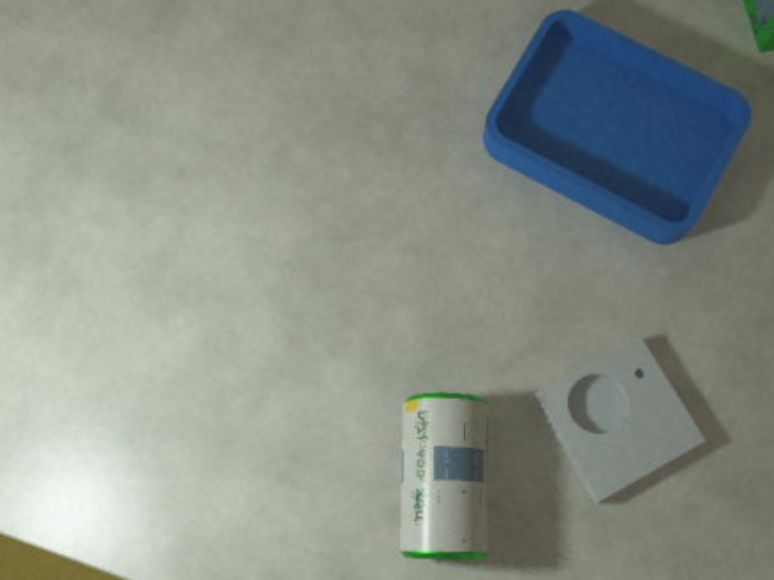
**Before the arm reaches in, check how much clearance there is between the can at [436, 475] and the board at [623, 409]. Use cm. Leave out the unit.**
4.3

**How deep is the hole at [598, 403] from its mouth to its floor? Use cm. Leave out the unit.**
1.3

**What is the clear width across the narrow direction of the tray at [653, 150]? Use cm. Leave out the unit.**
12.5

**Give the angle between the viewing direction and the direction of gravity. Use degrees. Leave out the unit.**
16

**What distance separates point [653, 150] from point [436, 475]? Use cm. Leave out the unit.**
34.4

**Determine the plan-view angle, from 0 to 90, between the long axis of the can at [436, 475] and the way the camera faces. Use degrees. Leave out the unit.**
6

